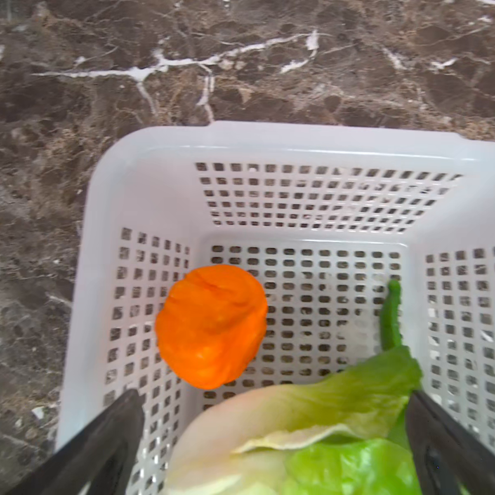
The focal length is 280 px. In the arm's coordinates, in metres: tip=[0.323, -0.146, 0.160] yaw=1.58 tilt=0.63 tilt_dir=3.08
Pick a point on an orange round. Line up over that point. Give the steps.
Orange round: at (213, 326)
Going straight down, the gripper lands at: (260, 347)
Gap right in the picture ≈ -0.030 m
Gap up in the picture ≈ 0.017 m
Picture right, in the arm's axes = (cos(yaw), sin(yaw)) = (cos(1.58), sin(1.58)) = (-0.009, 1.000)
Picture up, in the arm's axes = (-sin(yaw), cos(yaw)) = (-1.000, -0.009)
Move = gap right × picture right + gap up × picture up = -0.030 × (-0.009, 1.000) + 0.017 × (-1.000, -0.009) = (-0.017, -0.030) m
New position = tip + move = (0.323, -0.146) + (-0.017, -0.030) = (0.306, -0.176) m
Distance to move = √((-0.017)² + (-0.030)²) = 0.034 m
Lined up to begin with (within 0.02 m)? 0.034 ≥ 0.02, so no
